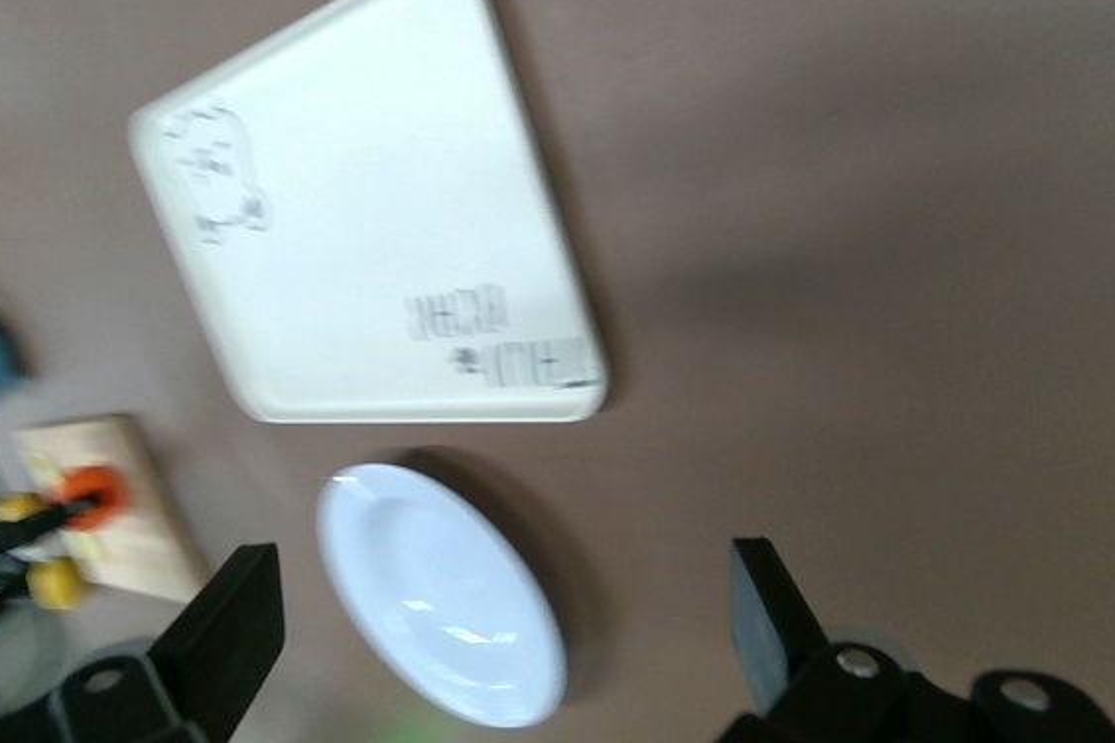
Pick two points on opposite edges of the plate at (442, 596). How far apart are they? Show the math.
Real span ≈ 22.6 cm
Edges: (328, 483), (554, 709)
Span in pixels = √((554 - 328)² + (709 - 483)²) = 320 px
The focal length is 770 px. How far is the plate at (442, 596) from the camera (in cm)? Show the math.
Depth = focal length · real span / span in pixels = 770 · 22.6 / 320 = 54.4 cm
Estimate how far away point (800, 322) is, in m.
0.350
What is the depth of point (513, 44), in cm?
38.7
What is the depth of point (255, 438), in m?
0.690
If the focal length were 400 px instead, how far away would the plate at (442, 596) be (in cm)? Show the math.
Depth = focal length · real span / span in pixels = 400 · 22.6 / 320 = 28.2 cm
